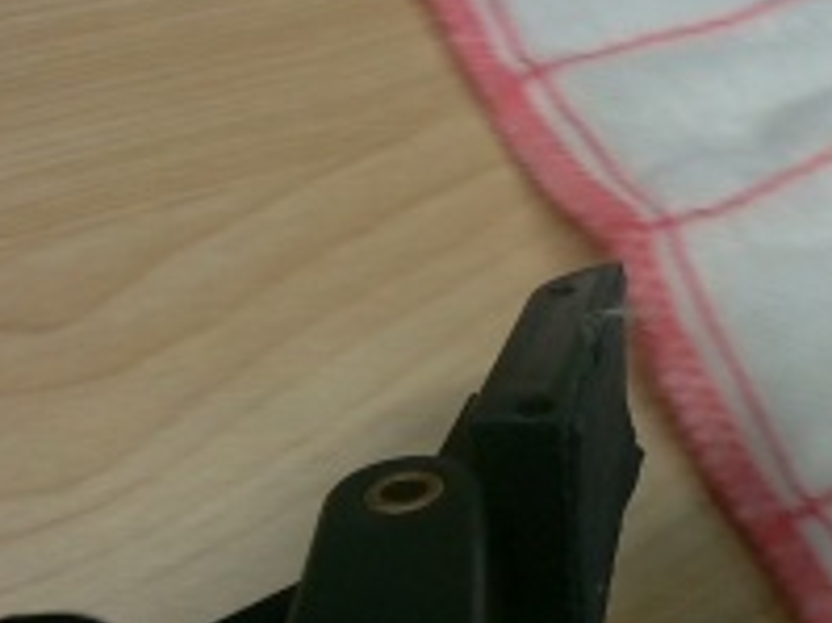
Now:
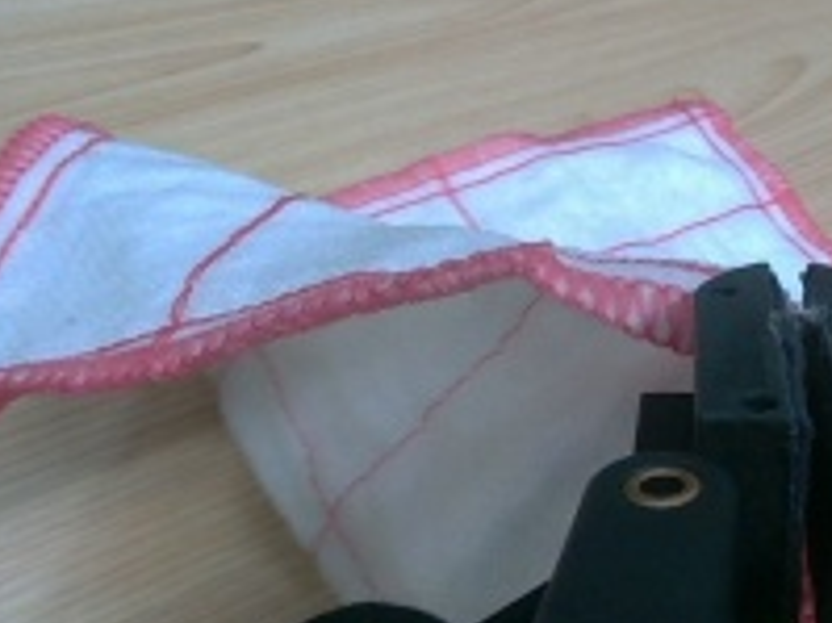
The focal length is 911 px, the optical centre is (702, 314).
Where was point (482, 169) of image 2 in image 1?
out of view
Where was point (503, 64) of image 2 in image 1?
out of view
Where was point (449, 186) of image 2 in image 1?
out of view
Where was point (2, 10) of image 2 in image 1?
out of view
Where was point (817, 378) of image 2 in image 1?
on the gripper
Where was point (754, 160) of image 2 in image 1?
out of view
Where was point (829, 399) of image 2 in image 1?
on the gripper
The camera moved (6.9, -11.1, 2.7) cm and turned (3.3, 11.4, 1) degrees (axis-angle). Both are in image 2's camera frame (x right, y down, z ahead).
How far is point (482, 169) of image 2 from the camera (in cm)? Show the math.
Same point in image 1: out of view, so can't triangulate
Depth by eye ≈ 24.7 cm
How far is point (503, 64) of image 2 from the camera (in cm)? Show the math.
Same point in image 1: out of view, so can't triangulate
Depth by eye ≈ 27.8 cm
